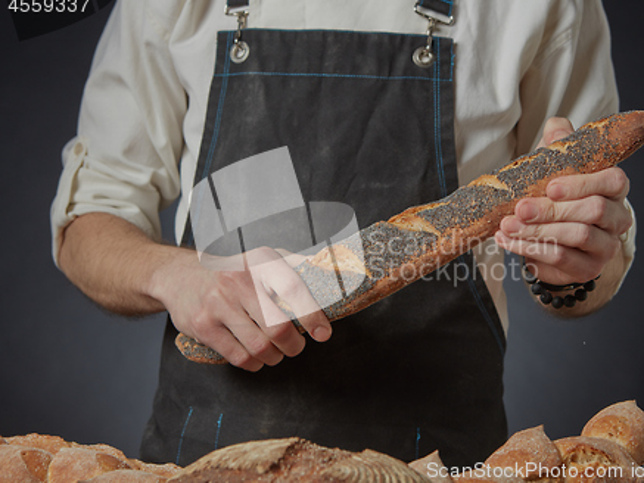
[request] How long do you think the black bead bracelet near (550, 287) is?
[reply] 7.0cm.
[request] Give the true size of the metal buckle near (238, 41) along its longest axis.
[reply] 6.1cm.
[request] Give me a length estimate for the apron buckle near (432, 21).
[reply] 6.3cm.
